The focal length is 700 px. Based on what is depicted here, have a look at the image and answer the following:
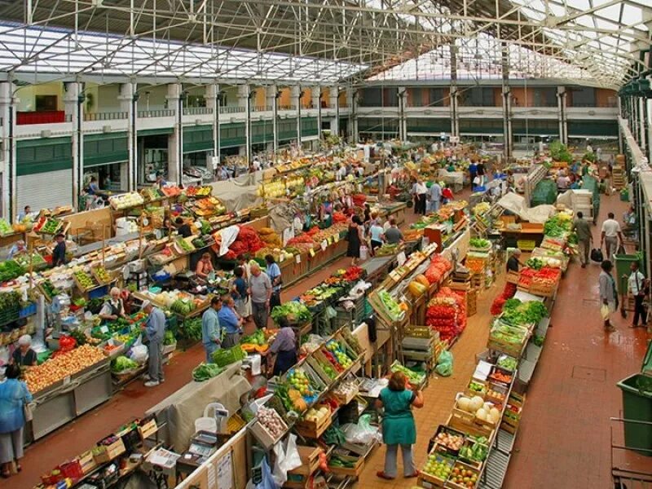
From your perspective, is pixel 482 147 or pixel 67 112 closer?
pixel 67 112

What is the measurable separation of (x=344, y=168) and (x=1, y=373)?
17.4 meters

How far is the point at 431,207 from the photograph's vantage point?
71.2 feet

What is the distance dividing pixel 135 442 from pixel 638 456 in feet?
16.3

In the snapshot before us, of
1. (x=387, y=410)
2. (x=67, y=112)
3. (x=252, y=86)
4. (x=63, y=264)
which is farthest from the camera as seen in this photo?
(x=252, y=86)

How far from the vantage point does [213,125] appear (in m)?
29.7

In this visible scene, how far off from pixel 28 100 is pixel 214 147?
8277 millimetres

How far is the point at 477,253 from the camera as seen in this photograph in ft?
45.2

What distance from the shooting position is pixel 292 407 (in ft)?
21.3

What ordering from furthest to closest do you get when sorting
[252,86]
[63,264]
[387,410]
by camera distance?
[252,86], [63,264], [387,410]

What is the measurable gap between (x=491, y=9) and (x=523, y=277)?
13.0 metres

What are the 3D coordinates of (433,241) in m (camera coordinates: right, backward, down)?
(2.12, -13.74, -0.06)

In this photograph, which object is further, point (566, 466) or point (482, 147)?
point (482, 147)

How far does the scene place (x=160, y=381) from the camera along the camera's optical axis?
9336 mm

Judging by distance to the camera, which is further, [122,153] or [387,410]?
[122,153]

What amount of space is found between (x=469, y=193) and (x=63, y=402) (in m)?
21.6

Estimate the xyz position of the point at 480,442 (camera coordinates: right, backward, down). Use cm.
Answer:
(148, -668, 189)

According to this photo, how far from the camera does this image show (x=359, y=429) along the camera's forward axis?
7133 mm

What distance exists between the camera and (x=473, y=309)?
12.0 meters

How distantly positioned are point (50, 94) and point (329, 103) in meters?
20.7

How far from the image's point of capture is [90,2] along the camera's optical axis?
16078mm

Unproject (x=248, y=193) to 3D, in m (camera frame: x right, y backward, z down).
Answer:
(-1.95, -17.69, -1.29)

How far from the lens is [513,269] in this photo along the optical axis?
41.7 feet
